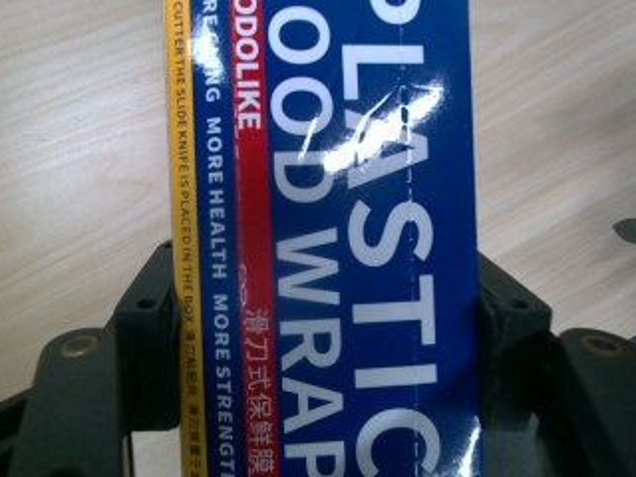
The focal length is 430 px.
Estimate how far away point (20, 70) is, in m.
0.204
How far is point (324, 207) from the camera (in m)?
0.077
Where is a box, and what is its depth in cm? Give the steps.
Pixel: (318, 86)
Opposite edges: (174, 241), (474, 233)
Apparent size = √((474 − 174)² + (241 − 233)²) = 300 px
Actual size ≈ 5.4 cm
Distance from the camera = focal length × actual size ÷ apparent size = 430 × 5.4 ÷ 300 = 7.7 cm
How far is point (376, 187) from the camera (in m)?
0.077
